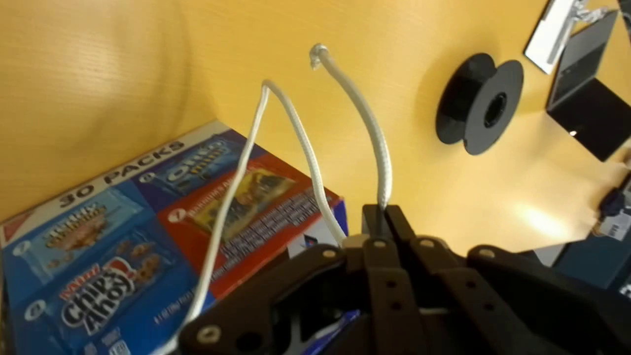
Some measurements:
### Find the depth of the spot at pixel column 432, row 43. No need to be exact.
Depth: 624 millimetres.

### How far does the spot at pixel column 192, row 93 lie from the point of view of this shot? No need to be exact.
405 millimetres.

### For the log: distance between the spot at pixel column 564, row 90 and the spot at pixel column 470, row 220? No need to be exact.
Roughly 466 millimetres.

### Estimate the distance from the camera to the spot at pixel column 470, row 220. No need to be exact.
Depth: 1140 millimetres.

